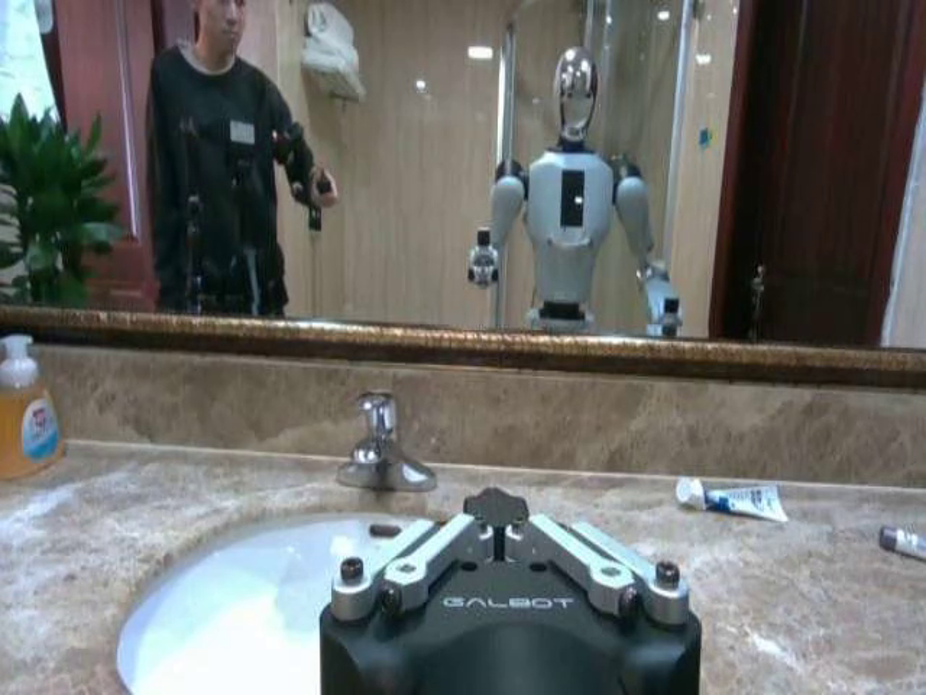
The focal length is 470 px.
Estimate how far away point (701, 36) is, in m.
2.22
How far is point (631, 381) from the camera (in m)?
0.78
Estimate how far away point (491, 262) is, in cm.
146.1
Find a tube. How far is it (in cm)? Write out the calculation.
Position in the image: (760, 503)
Edge pixels: (676, 488), (780, 504)
Apparent size = √((780 − 676)² + (504 − 488)²) = 105 px
Physical size ≈ 16.2 cm
Distance from the camera = focal length × physical size ÷ apparent size = 470 × 16.2 ÷ 105 = 72.5 cm
